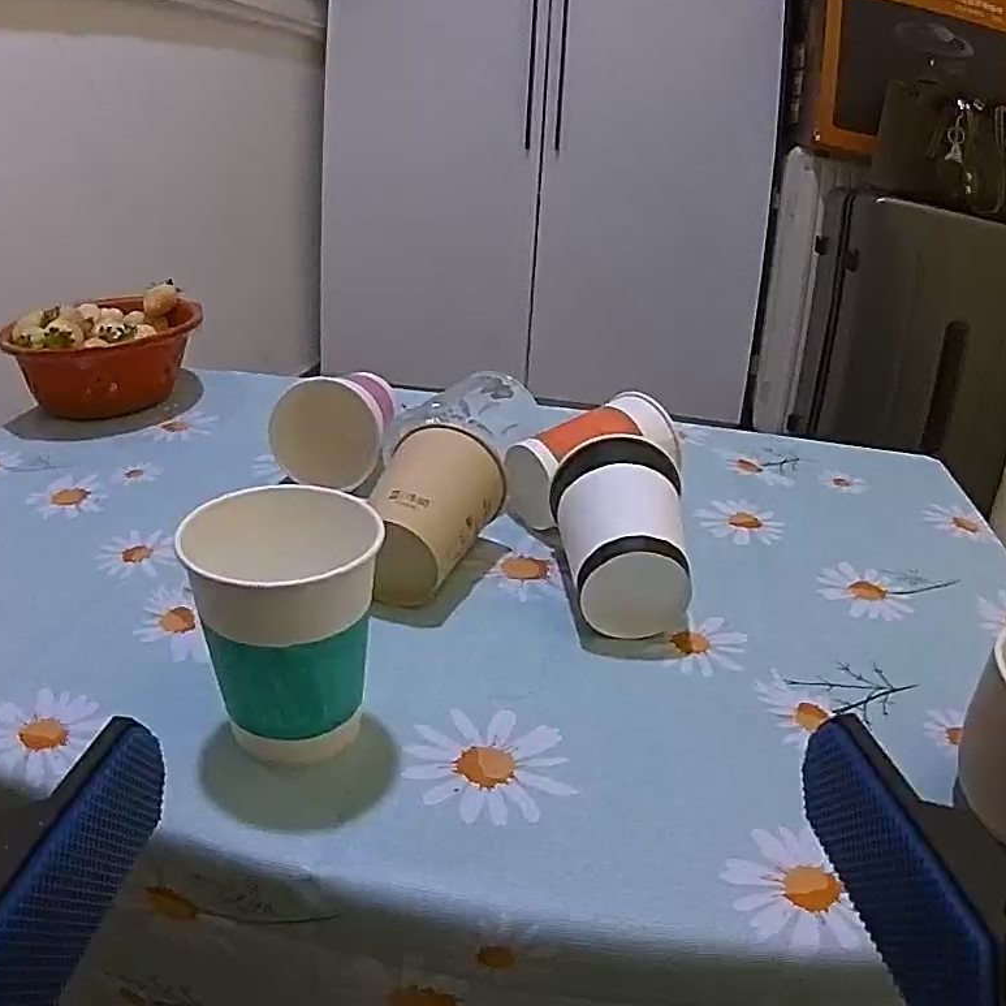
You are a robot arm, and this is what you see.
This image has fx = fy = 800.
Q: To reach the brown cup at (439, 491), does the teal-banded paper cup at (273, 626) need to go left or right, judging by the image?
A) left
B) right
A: B) right
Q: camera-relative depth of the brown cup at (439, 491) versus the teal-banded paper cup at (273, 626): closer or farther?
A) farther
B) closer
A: A) farther
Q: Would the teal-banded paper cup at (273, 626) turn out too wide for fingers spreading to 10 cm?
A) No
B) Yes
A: A) No
